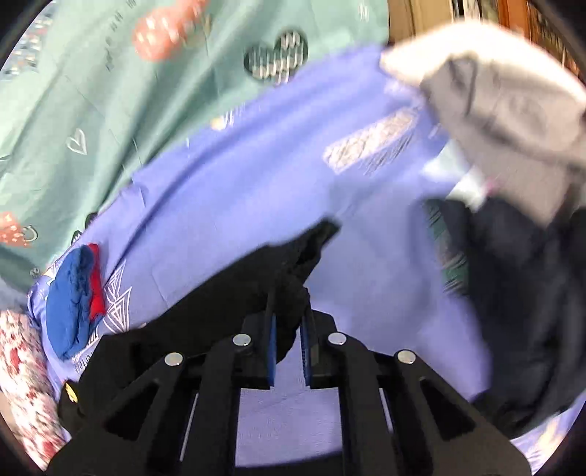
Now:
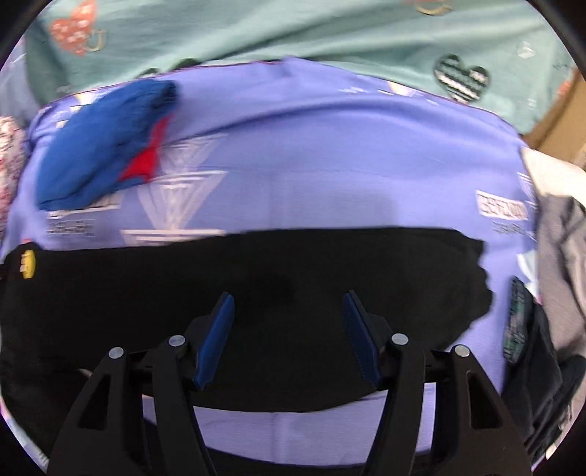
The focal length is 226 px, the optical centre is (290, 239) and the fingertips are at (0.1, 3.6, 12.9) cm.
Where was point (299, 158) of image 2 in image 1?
[162, 249]
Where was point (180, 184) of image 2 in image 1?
[118, 307]
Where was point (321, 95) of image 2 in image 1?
[162, 187]
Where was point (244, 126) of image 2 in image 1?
[131, 247]
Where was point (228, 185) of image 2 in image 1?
[135, 294]
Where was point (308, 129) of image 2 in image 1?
[162, 222]
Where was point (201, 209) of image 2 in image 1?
[129, 317]
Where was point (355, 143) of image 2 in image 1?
[192, 208]
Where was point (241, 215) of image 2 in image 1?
[149, 308]
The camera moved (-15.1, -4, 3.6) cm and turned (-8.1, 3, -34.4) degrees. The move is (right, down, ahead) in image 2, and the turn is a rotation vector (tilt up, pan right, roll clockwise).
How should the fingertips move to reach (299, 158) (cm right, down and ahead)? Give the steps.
Match in image 1: (162, 249)
Lens distortion: too large to triangulate
Depth: about 20.0 cm
Right of the camera: about 0.8 cm
Down from the camera: about -7.5 cm
From the fingertips = (right, down, depth) - fingertips = (0.8, -7.5, 20.0) - (0.1, 3.6, 12.9) = (0.7, -11.1, 7.1) cm
Between the fingers? no
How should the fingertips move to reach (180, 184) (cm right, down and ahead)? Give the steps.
Match in image 1: (118, 307)
Lens distortion: too large to triangulate
Depth: about 18.6 cm
Right of the camera: about -10.1 cm
Down from the camera: about -5.1 cm
From the fingertips = (right, down, depth) - fingertips = (-10.1, -5.1, 18.6) - (0.1, 3.6, 12.9) = (-10.2, -8.7, 5.7) cm
Between the fingers? no
